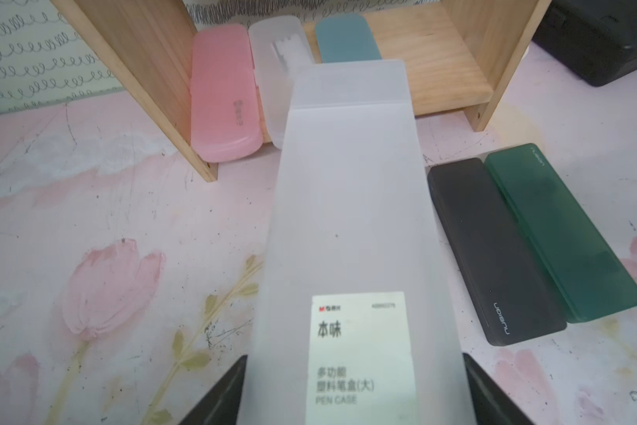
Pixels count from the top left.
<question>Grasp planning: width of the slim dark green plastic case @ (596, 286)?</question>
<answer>0.073 m</answer>
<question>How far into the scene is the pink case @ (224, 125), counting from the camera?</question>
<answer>0.289 m</answer>
